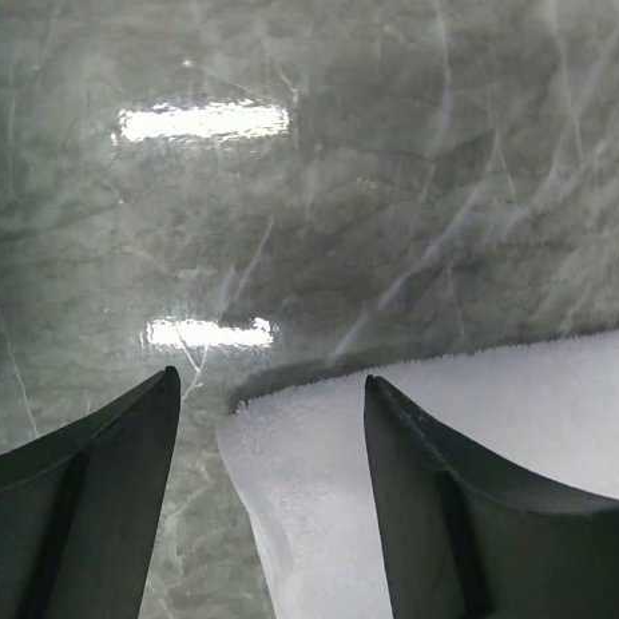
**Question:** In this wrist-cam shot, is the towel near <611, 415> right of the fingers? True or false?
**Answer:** True.

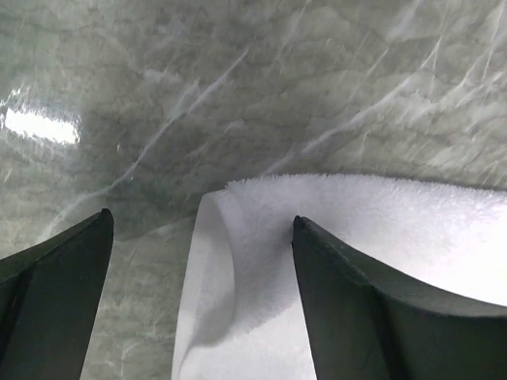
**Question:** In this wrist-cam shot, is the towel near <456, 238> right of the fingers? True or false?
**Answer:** True.

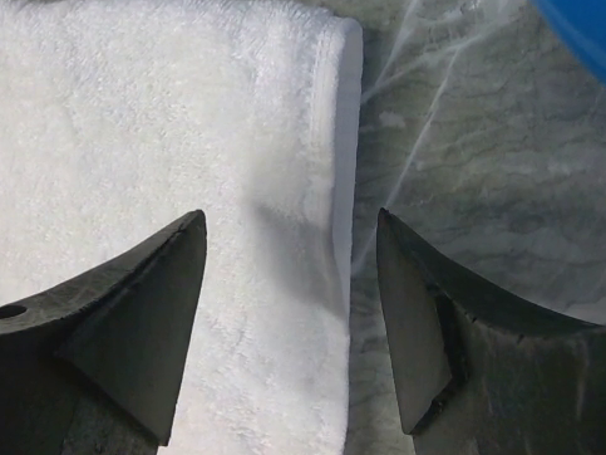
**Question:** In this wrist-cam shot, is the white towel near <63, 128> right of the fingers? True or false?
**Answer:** False.

